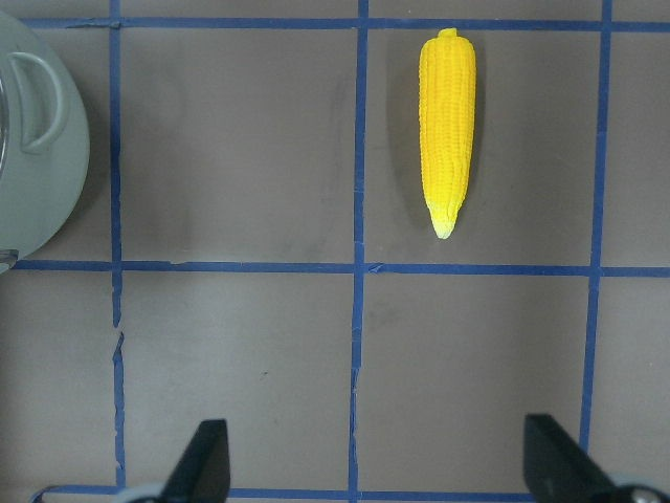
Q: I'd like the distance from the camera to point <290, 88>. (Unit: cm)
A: 47.4
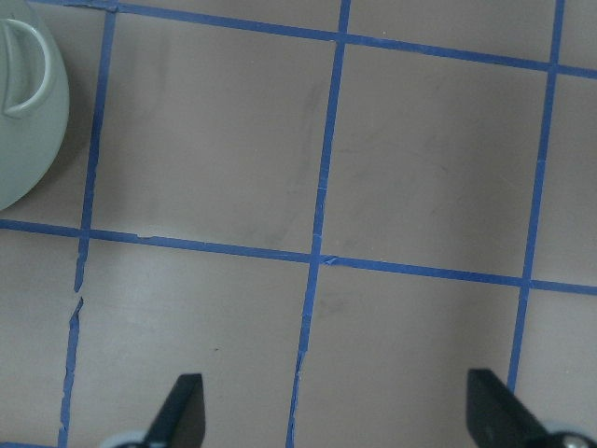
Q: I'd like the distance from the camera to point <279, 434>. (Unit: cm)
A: 47.4
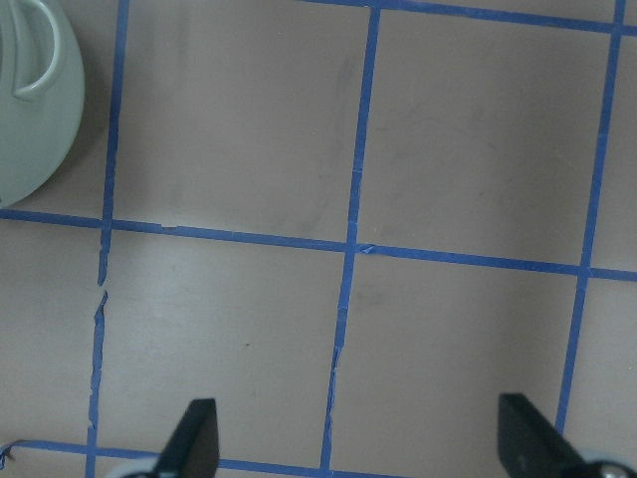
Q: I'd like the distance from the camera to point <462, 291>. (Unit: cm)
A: 46.5
